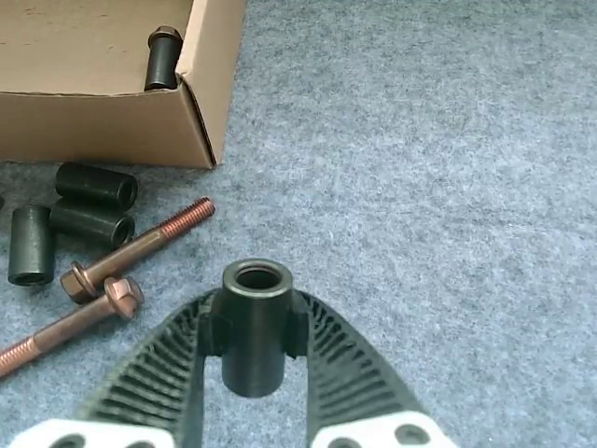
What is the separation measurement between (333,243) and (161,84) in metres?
0.12

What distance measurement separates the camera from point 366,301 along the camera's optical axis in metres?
0.19

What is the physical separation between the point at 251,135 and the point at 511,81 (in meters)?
0.15

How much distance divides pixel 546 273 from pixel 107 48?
10.57 inches

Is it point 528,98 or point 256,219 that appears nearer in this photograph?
point 256,219

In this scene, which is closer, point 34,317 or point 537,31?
point 34,317

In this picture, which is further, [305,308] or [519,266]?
[519,266]

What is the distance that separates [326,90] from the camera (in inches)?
9.56

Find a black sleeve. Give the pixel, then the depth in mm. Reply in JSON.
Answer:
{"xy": [255, 327], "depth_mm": 110}

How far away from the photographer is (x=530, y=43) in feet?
0.83

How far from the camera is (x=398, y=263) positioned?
0.649 feet

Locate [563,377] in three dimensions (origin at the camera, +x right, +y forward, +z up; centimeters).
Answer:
(11.3, 17.5, -6.6)

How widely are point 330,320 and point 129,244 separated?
0.392ft

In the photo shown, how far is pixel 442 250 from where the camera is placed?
0.20 m

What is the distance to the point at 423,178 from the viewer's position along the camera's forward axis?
217 millimetres

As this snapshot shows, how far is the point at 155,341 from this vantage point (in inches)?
3.88

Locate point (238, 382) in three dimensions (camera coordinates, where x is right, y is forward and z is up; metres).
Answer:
(-0.015, 0.120, -0.046)

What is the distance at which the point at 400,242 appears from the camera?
0.664ft
